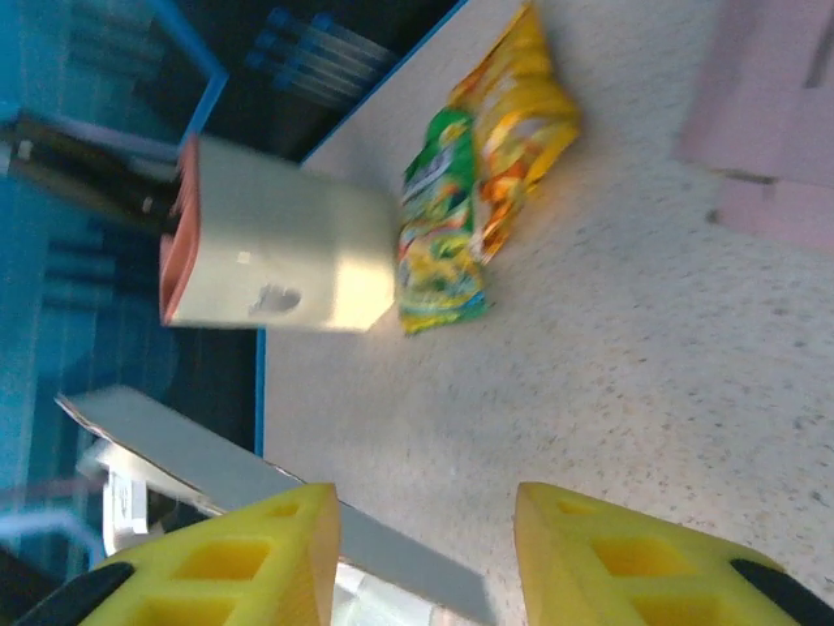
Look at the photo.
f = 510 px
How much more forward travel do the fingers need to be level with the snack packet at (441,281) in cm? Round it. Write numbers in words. thirty-two centimetres
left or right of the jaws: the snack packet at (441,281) right
